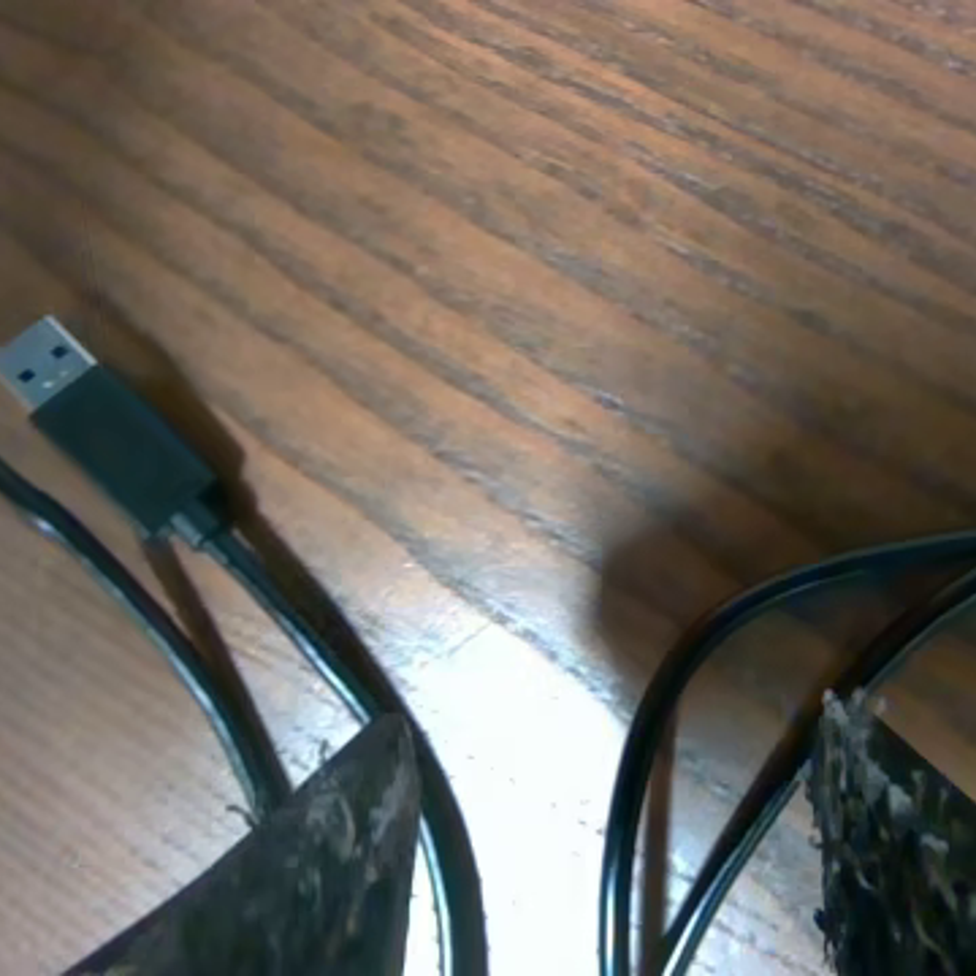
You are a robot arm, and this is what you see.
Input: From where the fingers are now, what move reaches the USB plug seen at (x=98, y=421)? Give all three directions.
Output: 7.6 centimetres left, 2.4 centimetres up, 5.4 centimetres forward
